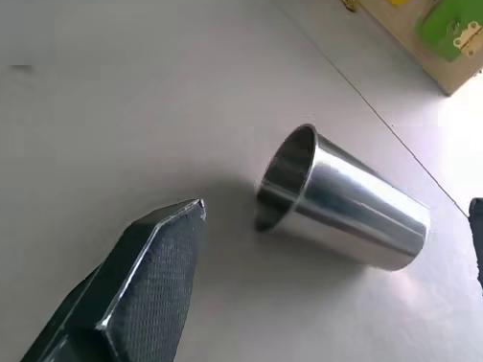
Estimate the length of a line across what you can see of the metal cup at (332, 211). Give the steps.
Actual size ≈ 9.2 cm
Opposite edges: (268, 165), (407, 264)
Apparent size = √((407 − 268)² + (264 − 165)²) = 171 px
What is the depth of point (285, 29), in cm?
30.4
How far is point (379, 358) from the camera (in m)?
0.189
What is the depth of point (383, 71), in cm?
34.2
